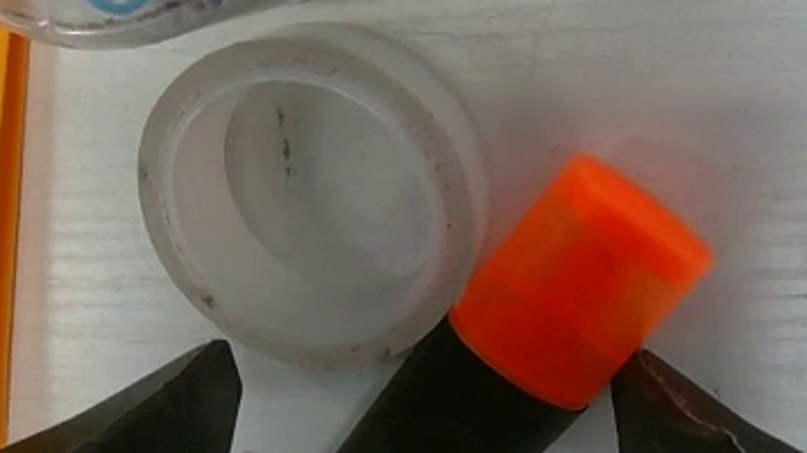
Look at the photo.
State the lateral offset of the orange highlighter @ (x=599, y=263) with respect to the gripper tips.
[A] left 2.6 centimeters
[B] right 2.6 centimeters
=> B
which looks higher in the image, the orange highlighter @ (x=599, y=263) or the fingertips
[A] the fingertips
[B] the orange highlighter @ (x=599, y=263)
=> B
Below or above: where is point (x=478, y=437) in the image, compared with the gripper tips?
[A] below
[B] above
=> A
